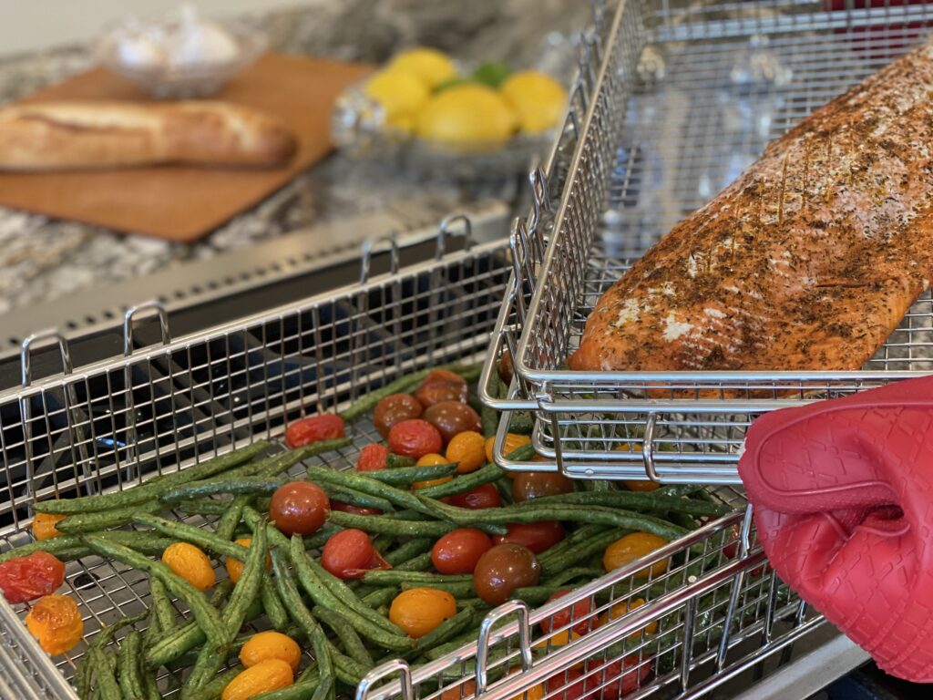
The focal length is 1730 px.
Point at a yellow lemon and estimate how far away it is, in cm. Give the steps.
Pixel: (466, 118)
Opposite edges: (415, 119), (514, 116)
Size in pixels = √((514 - 415)² + (119 - 116)²) = 99 px
Real size ≈ 6.9 cm
Distance = focal length · real size / size in pixels = 1730 · 6.9 / 99 = 120.6 cm
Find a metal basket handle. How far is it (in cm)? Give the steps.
Pixel: (488, 633)
Opposite edges: (476, 694), (523, 601)
Size in pixels = √((523 - 476)² + (694 - 601)²) = 104 px
Real size ≈ 3.5 cm
Distance = focal length · real size / size in pixels = 1730 · 3.5 / 104 = 58.2 cm
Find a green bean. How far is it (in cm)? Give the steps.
Pixel: (565, 516)
Opposite edges: (437, 507), (688, 531)
Size in pixels = √((688 - 437)² + (531 - 507)²) = 252 px
Real size ≈ 10.4 cm
Distance = focal length · real size / size in pixels = 1730 · 10.4 / 252 = 71.4 cm
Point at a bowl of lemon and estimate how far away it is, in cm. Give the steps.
Pixel: (449, 115)
Opposite edges: (333, 115), (560, 117)
Size in pixels = √((560 - 333)² + (117 - 115)²) = 227 px
Real size ≈ 16.2 cm
Distance = focal length · real size / size in pixels = 1730 · 16.2 / 227 = 123.5 cm
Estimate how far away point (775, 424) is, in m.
0.584
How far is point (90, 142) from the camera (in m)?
1.246
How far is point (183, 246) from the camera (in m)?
1.155
